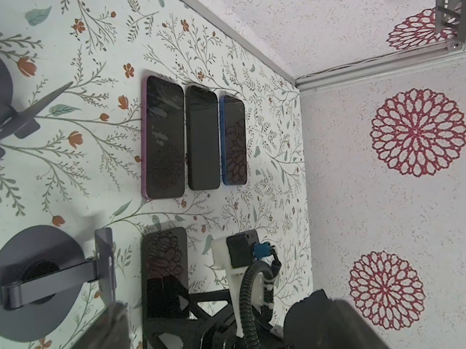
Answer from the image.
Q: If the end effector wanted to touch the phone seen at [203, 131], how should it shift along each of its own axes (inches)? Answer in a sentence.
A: It's 1.5 in to the left, 4.6 in down and 14.8 in forward.
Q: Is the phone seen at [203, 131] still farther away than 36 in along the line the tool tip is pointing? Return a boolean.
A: false
